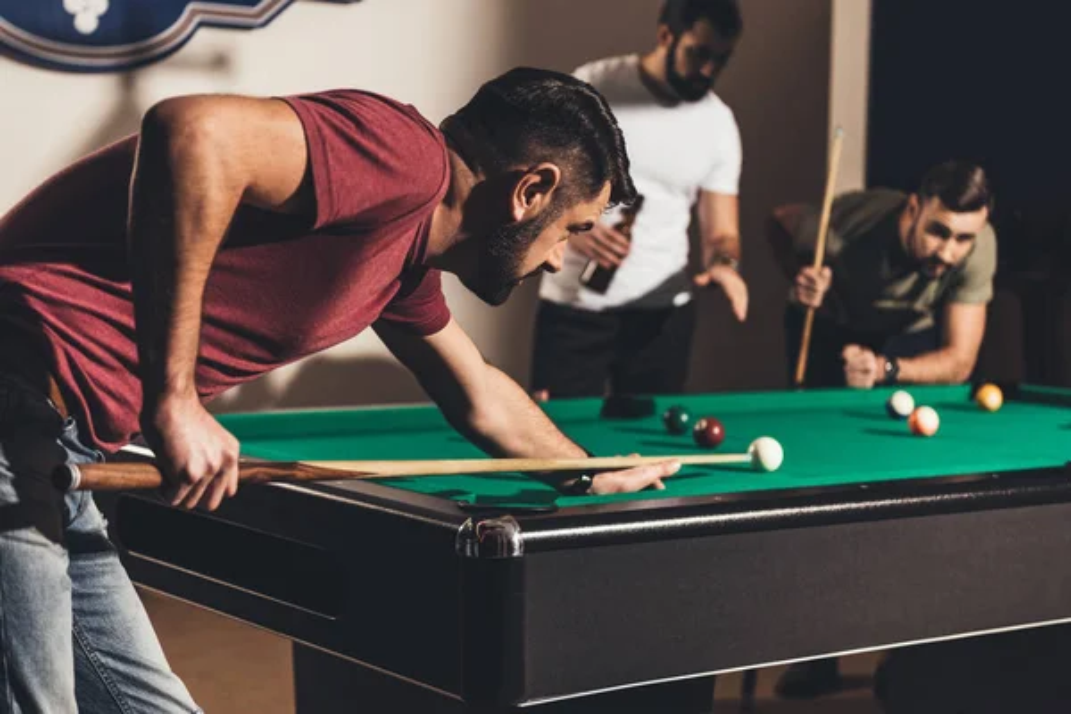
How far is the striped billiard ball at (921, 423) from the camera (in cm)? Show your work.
Opposite edges: (907, 421), (939, 421)
Actual size ≈ 5.4 cm
Size in pixels = 939 − 907 = 32 px
Focal length ≈ 1600 px
Depth = focal length × actual size / size in pixels = 1600 × 5.4 / 32 = 270.0 cm
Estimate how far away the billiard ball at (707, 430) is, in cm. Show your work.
Opposite edges: (692, 432), (725, 432)
Actual size ≈ 5.1 cm
Size in pixels = 725 − 692 = 33 px
Depth = focal length × actual size / size in pixels = 1600 × 5.1 / 33 = 247.3 cm
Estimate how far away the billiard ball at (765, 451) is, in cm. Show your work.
Opposite edges: (748, 453), (784, 453)
Actual size ≈ 4.9 cm
Size in pixels = 784 − 748 = 36 px
Depth = focal length × actual size / size in pixels = 1600 × 4.9 / 36 = 217.8 cm
